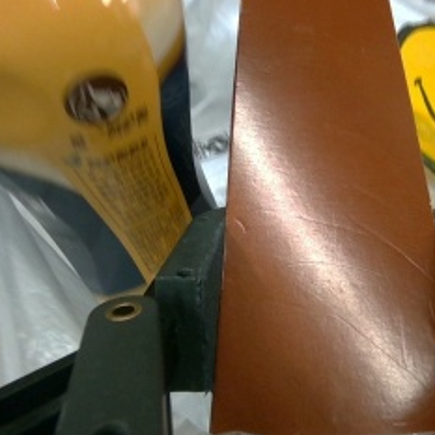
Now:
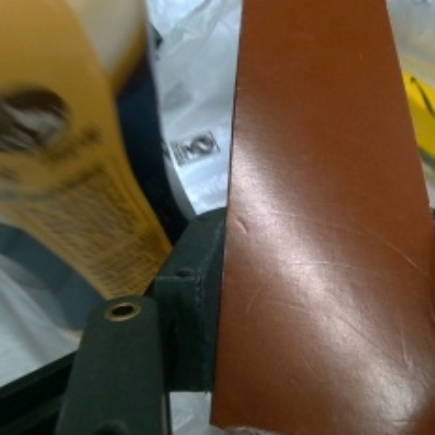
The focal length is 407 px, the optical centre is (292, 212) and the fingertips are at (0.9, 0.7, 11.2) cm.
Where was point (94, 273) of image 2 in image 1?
[130, 239]
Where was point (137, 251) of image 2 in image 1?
[166, 222]
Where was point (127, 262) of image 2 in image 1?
[158, 232]
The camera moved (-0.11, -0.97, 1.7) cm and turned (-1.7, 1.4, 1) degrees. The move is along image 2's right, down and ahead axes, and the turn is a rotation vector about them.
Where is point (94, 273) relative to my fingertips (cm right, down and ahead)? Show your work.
Same point in image 1: (130, 239)
Lens distortion: small
Corrected for the turn = (130, 239) rotated by (1.7, -1.4, -1) degrees = (119, 230)
Parallax in y = 230 − 273 = -43 px
Pixels from centre = 230 − 212 = 18 px
Depth = (focal length × move down − pixels from centre × move ahead) / parallax = (407 × (-0.97) − 18 × 1.7) / (-43) = (-394.79 − 30.6) / (-43) = -425.39 / (-43) = 9.9 cm
Right of the camera = (x − centre x) × depth / focal length = (94 − 292) × 9.9 / 407 = -4.8 cm
Down from the camera = (y − centre y) × depth / focal length = (273 − 212) × 9.9 / 407 = 1.5 cm
From the fingertips = (right, down, depth) − fingertips = (-4.8, 1.5, 9.9) − (0.9, 0.7, 11.2) = (-5.7, 0.8, -1.3) cm
Would closing now pinch that exact spot? no
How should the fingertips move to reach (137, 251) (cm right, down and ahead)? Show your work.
Same point in image 1: (166, 222)
Lens distortion: small
Corrected for the turn = (166, 222) rotated by (1.7, -1.4, -1) degrees = (155, 212)
Parallax in y = 212 − 251 = -39 px
Pixels from centre = 212 − 212 = 0 px
Depth = (focal length × move down − pixels from centre × move ahead) / parallax = (407 × (-0.97) − 0 × 1.7) / (-39) = (-394.79 − 0) / (-39) = -394.79 / (-39) = 10.1 cm
Right of the camera = (x − centre x) × depth / focal length = (137 − 292) × 10.1 / 407 = -3.8 cm
Down from the camera = (y − centre y) × depth / focal length = (251 − 212) × 10.1 / 407 = 1.0 cm
From the fingertips = (right, down, depth) − fingertips = (-3.8, 1.0, 10.1) − (0.9, 0.7, 11.2) = (-4.7, 0.3, -1.1) cm
Would closing now pinch that exact spot? maybe
